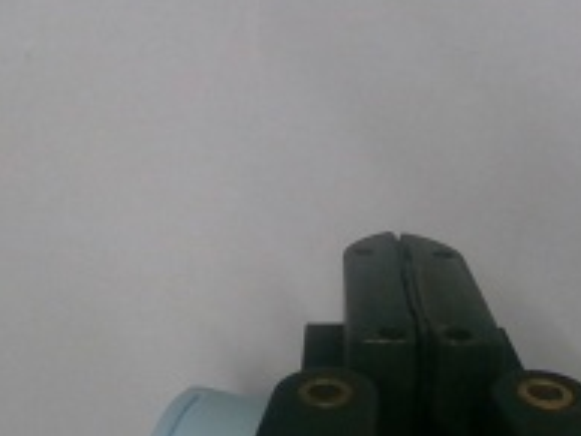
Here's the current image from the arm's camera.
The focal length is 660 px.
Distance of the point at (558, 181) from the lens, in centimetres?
14.3 cm
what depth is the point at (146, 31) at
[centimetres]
18.1 cm
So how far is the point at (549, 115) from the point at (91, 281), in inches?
4.5 in
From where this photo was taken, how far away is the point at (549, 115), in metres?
0.149 m
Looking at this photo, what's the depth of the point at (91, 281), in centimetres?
15.8 cm
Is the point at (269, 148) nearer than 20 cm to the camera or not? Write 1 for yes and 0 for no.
1
